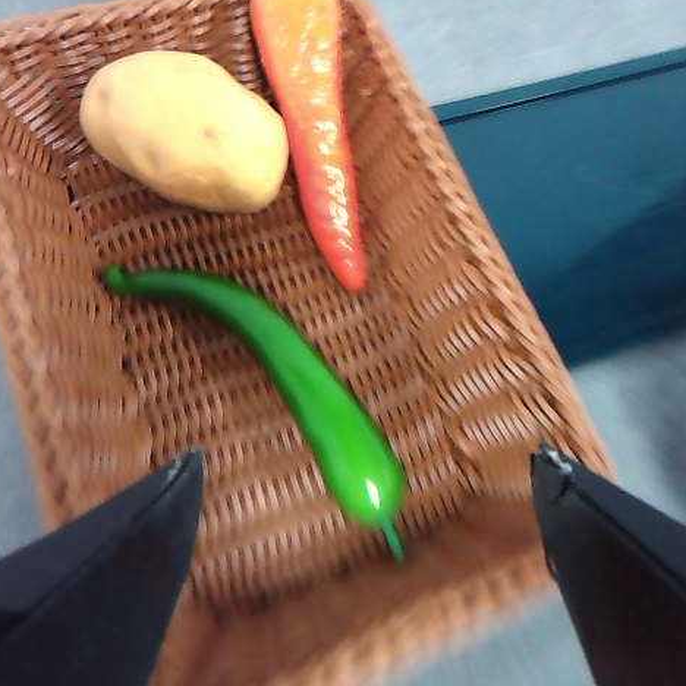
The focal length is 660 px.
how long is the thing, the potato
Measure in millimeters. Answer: 93 mm
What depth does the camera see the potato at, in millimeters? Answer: 286 mm
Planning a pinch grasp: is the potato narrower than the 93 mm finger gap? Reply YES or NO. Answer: YES
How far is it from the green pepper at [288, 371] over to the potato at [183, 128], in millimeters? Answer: 114 mm
